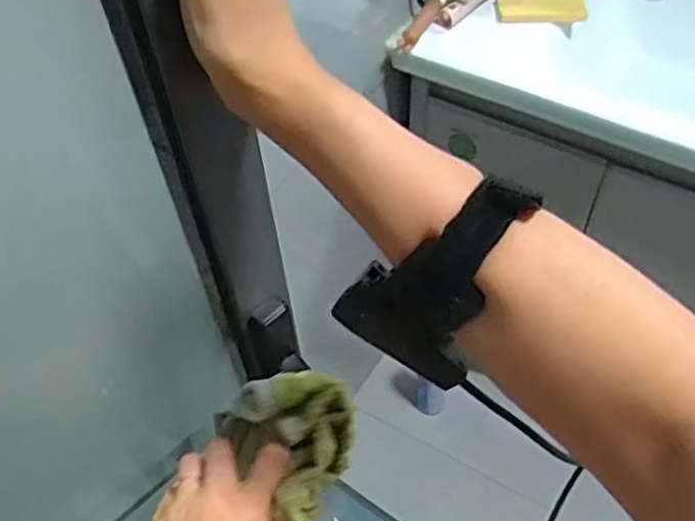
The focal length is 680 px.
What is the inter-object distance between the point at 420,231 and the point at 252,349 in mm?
227

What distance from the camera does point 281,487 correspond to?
403 millimetres

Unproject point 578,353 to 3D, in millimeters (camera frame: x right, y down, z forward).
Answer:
(88, 36, 250)

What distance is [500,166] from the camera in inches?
46.53

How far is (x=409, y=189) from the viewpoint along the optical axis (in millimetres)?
273

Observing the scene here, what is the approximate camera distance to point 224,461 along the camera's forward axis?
422 millimetres

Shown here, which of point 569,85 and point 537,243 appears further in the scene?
point 569,85

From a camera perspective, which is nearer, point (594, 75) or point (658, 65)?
point (658, 65)

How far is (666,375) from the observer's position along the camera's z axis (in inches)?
9.19

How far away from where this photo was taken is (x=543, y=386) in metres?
0.262

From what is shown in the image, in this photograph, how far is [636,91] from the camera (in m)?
1.471

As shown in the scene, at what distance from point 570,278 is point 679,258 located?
3.278ft

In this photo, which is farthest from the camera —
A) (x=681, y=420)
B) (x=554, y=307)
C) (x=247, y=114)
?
(x=247, y=114)

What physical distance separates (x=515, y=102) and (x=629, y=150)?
189 mm

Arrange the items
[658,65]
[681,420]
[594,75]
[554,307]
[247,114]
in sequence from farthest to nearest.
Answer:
[594,75], [658,65], [247,114], [554,307], [681,420]

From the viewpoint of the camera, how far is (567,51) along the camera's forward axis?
5.074ft

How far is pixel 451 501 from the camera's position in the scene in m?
1.295

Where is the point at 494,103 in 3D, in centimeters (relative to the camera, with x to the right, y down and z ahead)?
(23.7, -24.1, 111.7)

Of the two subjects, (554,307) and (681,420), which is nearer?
(681,420)

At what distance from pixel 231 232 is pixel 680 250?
955 millimetres

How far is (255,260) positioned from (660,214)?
0.861 meters

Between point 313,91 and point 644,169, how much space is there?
2.861 feet

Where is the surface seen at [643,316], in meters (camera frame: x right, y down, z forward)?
(0.110, 0.022, 0.246)
